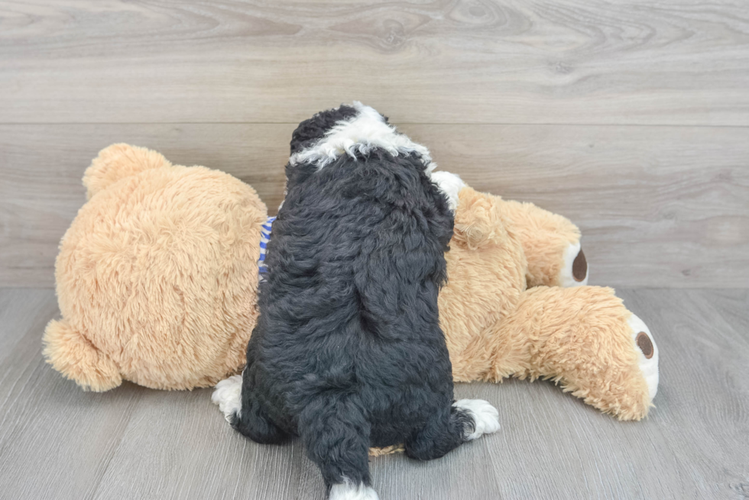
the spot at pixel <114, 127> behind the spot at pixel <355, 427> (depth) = 9.2 in
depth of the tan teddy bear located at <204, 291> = 26.7 in
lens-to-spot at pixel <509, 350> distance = 28.1 in
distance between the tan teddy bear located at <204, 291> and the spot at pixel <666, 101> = 20.1 in
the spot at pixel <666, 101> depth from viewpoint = 31.1 in
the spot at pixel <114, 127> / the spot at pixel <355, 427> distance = 17.1 in
